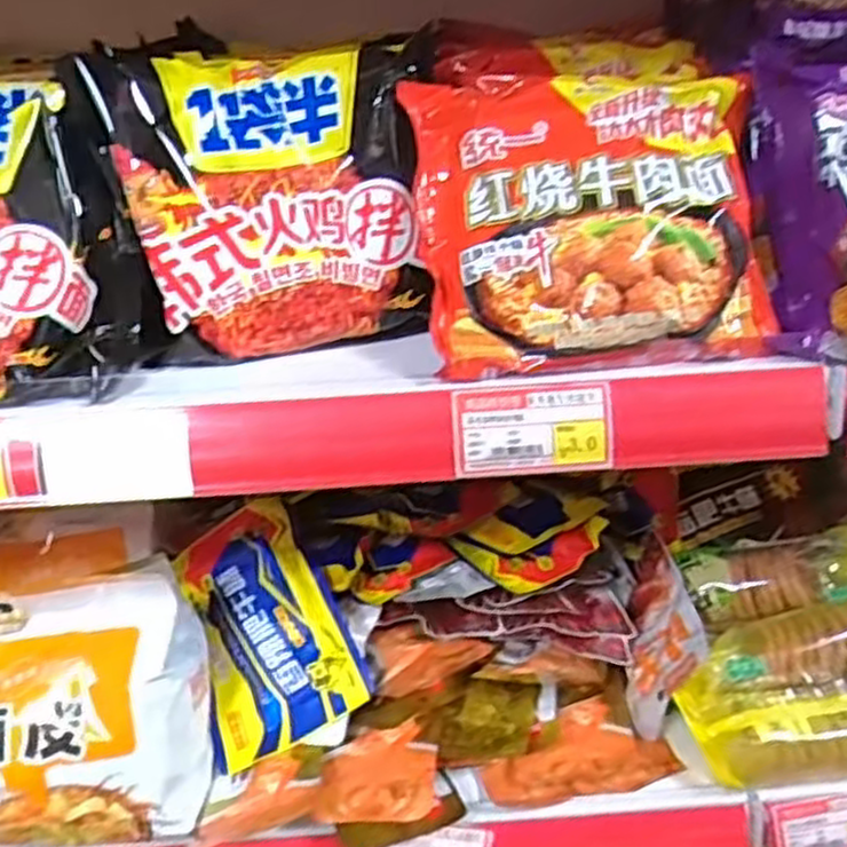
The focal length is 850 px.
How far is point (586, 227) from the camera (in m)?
0.394
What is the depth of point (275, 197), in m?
0.408
